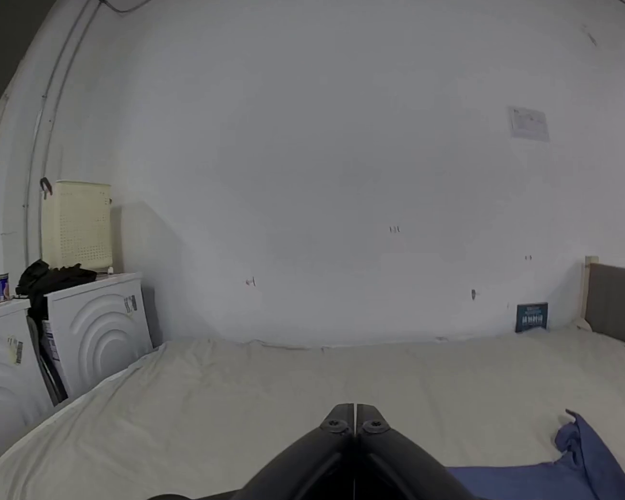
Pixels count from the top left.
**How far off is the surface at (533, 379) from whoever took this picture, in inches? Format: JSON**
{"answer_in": 21.0}

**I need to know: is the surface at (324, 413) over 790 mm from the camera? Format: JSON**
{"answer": false}

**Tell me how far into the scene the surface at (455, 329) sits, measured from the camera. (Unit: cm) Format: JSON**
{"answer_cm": 102.8}

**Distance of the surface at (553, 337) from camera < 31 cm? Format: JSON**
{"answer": false}

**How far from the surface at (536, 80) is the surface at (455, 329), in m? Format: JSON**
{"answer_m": 1.332}

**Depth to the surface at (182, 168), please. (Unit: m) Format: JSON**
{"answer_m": 1.313}

